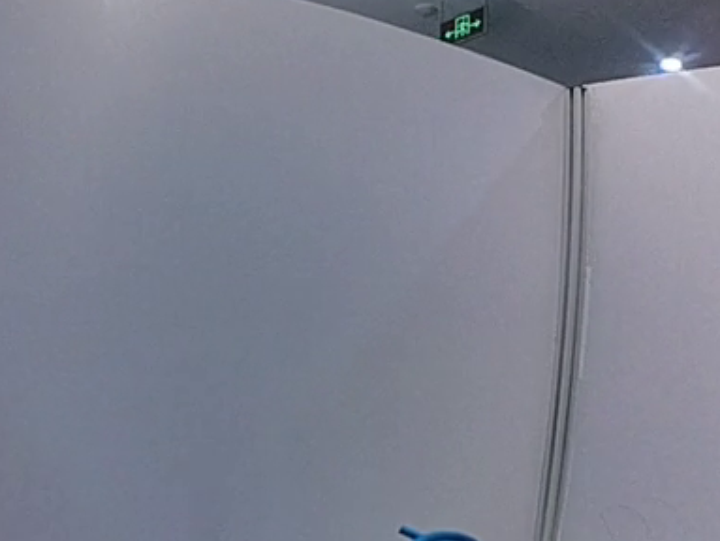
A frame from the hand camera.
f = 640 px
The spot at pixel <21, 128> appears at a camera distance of 588 millimetres.
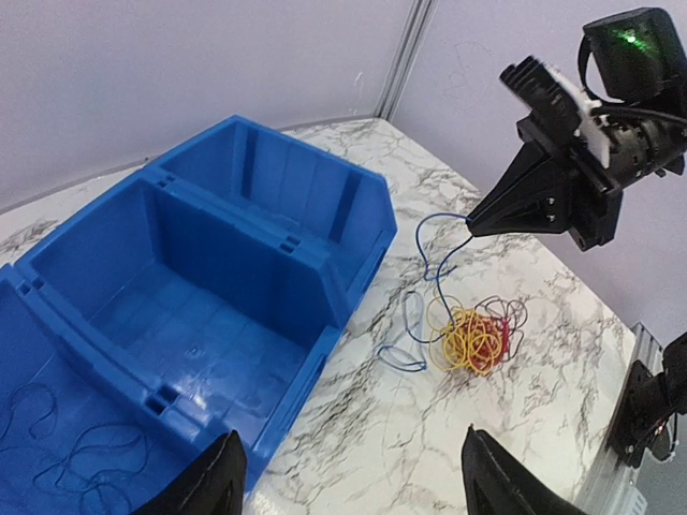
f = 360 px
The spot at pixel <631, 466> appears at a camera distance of 326 millimetres.
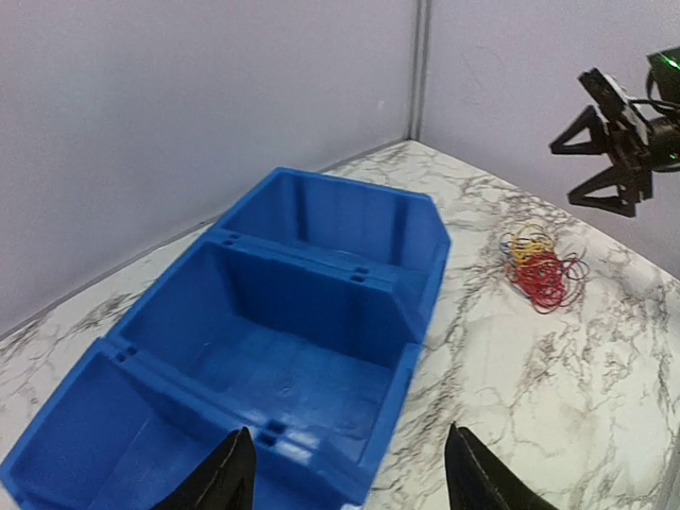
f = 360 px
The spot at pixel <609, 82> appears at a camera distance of 243 millimetres.
